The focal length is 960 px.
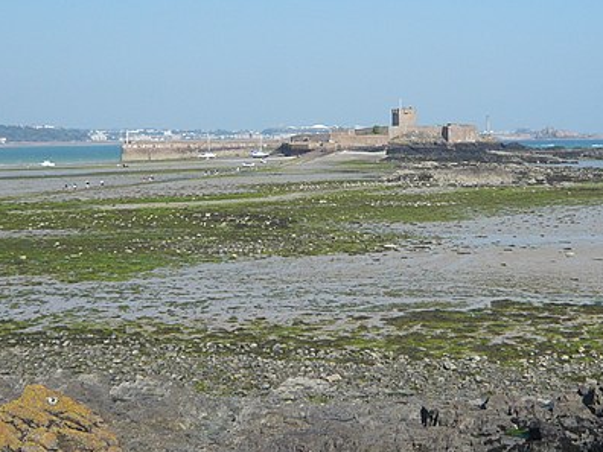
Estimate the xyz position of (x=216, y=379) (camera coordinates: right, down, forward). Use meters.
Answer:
(-1.22, 2.24, 14.27)

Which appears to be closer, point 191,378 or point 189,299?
point 191,378

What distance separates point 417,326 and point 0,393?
25.4 ft

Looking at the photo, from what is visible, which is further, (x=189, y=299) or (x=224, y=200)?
(x=224, y=200)

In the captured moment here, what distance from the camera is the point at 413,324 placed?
18.0m

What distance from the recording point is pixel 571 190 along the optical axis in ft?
182

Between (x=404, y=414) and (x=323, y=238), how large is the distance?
20.2 m

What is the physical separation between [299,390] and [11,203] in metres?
40.6

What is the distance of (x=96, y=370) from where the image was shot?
49.7ft

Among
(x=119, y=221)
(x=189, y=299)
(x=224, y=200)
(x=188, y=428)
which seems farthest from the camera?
(x=224, y=200)

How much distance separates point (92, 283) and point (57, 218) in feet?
61.6

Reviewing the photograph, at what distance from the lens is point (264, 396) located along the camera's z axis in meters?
13.3

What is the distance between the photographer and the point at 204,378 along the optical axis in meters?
14.4

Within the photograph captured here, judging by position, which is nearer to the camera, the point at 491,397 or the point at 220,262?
the point at 491,397

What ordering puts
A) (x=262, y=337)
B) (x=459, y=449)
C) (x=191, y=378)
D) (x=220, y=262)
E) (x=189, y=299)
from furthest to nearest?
(x=220, y=262), (x=189, y=299), (x=262, y=337), (x=191, y=378), (x=459, y=449)

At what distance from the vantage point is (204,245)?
30.8m

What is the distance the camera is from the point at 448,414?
1123 cm

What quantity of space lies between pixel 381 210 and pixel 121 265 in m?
18.3

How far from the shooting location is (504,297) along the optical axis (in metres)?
20.8

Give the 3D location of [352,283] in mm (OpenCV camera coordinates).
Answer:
(1241, 1390, 23108)

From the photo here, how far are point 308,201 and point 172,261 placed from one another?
21.0m

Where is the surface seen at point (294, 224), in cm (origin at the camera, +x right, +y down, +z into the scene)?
(-24, -6, 3691)

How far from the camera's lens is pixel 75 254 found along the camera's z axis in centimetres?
2907
